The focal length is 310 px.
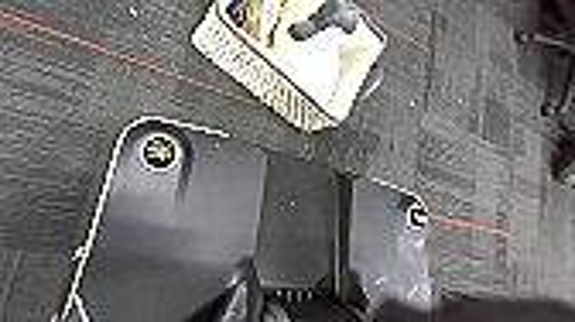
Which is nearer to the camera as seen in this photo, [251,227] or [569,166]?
[251,227]

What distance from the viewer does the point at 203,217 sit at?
45.8 centimetres

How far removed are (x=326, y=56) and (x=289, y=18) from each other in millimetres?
128

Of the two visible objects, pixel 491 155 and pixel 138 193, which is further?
pixel 491 155

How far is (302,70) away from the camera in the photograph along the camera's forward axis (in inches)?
29.98

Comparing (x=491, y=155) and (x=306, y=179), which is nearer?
(x=306, y=179)

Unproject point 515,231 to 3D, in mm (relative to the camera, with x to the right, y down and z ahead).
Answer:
(1052, 280, 1383)

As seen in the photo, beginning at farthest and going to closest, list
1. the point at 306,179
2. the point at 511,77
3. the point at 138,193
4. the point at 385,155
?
1. the point at 511,77
2. the point at 385,155
3. the point at 306,179
4. the point at 138,193

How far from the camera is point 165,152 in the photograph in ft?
1.424

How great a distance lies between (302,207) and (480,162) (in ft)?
3.510

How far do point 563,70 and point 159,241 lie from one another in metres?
2.341

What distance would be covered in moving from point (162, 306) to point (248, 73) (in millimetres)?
529

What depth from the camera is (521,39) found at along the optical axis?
150.5 centimetres

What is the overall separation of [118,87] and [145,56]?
9.5 centimetres

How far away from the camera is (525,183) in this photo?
1458 millimetres

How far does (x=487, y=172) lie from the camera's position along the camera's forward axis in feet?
4.301

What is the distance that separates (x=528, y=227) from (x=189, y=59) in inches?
64.81

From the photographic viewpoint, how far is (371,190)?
63.4cm

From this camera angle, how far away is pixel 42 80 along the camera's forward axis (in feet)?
1.953

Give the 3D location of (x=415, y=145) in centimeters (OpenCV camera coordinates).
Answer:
(47.9, -8.7, 110.8)

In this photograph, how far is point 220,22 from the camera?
2.027 feet

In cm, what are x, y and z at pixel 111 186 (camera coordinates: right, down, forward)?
(-22.6, 2.3, 40.1)

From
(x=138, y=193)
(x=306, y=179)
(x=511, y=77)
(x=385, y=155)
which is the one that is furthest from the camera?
(x=511, y=77)
